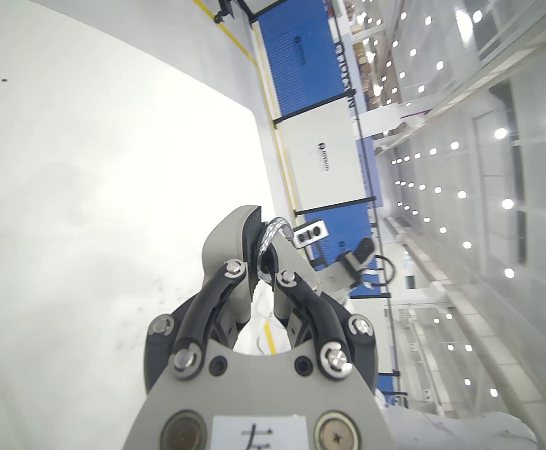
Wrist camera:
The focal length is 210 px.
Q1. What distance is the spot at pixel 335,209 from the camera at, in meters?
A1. Estimated at 2.998m.

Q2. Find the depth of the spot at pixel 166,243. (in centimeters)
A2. I'd say 28.4cm.

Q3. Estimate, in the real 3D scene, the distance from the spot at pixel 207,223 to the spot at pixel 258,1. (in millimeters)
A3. They're about 3585mm apart.

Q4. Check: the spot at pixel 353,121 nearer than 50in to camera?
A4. No

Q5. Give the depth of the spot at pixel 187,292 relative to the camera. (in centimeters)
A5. The camera is 30.7cm from the spot at pixel 187,292.

